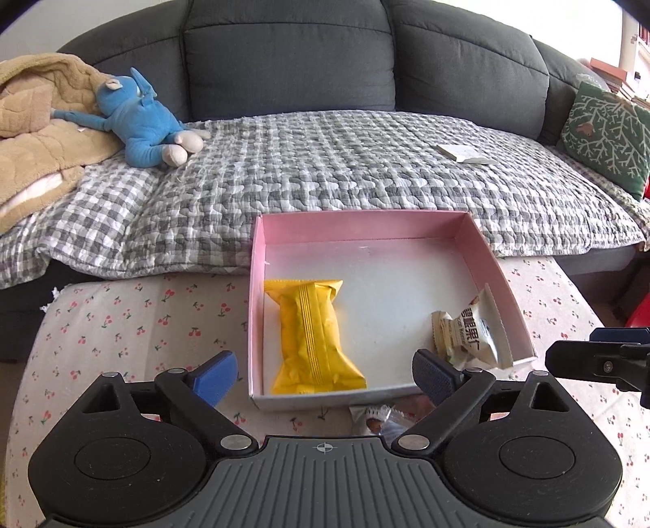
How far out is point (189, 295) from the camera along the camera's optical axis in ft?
1.07

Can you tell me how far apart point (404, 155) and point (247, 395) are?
41.8cm

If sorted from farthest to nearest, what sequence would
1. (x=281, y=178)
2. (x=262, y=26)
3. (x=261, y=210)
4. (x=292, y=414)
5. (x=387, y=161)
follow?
(x=262, y=26) > (x=387, y=161) > (x=281, y=178) > (x=261, y=210) > (x=292, y=414)

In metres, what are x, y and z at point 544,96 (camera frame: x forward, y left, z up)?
(0.704, -0.764, 0.645)

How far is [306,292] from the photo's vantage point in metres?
0.26

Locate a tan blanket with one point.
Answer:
(36, 133)

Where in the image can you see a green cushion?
(605, 133)

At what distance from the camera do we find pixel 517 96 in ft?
2.29

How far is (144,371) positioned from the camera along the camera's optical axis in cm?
25.4

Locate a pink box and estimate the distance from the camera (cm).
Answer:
(357, 220), 33.5 cm

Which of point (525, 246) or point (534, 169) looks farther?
point (534, 169)

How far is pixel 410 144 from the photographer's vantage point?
1.659ft

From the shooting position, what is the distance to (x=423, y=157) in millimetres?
450

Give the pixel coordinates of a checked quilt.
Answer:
(326, 170)

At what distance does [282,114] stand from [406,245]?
0.52 meters

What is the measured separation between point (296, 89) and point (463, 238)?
577 millimetres

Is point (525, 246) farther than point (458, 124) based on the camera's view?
No

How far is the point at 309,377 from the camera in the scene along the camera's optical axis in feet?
0.73

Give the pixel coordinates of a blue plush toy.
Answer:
(142, 122)

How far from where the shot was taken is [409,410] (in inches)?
9.09

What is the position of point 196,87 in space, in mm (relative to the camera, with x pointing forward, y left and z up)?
(615, 334, 498)

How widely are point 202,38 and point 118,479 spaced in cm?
89.0

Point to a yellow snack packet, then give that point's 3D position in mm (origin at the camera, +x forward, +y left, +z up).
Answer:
(313, 337), at (232, 10, -44)
